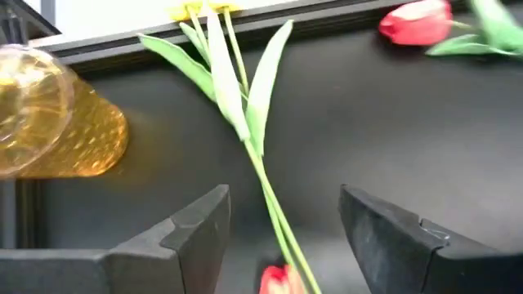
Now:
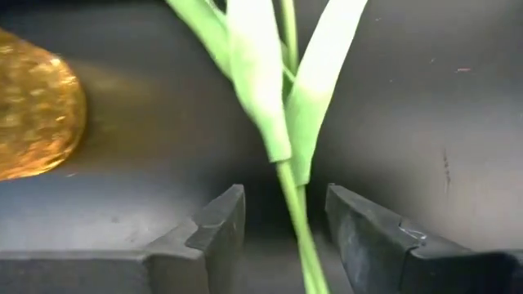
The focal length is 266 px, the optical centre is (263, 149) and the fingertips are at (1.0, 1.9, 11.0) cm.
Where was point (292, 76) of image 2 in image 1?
[246, 97]
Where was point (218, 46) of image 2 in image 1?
[207, 85]
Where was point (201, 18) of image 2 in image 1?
[197, 74]
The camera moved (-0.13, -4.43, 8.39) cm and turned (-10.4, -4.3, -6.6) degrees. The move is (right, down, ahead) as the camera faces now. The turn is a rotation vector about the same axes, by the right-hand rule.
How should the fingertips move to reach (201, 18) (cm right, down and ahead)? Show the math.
In image 1: (197, 74)
Lens distortion: small
Without the rotation = (197, 74) rotated by (10.4, 4.3, 6.6) degrees = (226, 14)
Parallax in x = 226 - 201 = 25 px
Pixels from centre = 226 - 263 = -37 px
Depth = (focal length · move right - pixels from centre · move ahead) / parallax = (266 · (-0.13) - (-37) · 8.39) / 25 = (-34.58 - (-310.43)) / 25 = 275.85 / 25 = 11.0 cm
Right of the camera = (x - centre x) · depth / focal length = (201 - 263) · 11.0 / 266 = -2.6 cm
Down from the camera = (y - centre y) · depth / focal length = (18 - 149) · 11.0 / 266 = -5.4 cm
Offset = (right, down, depth) - fingertips = (-2.6, -5.4, 11.0) - (1.0, 1.9, 11.0) = (-3.6, -7.3, 0.0) cm
Is that point where the fingertips would close? no
